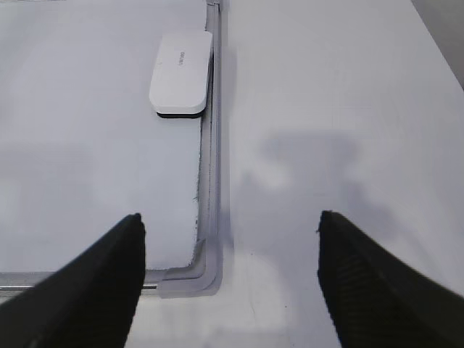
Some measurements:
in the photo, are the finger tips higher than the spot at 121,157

No.

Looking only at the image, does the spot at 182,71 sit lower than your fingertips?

No.

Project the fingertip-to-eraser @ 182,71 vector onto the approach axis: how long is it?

Around 30.8 cm to go.

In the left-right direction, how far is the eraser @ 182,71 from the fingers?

For the eraser @ 182,71: 4.8 cm to the left.

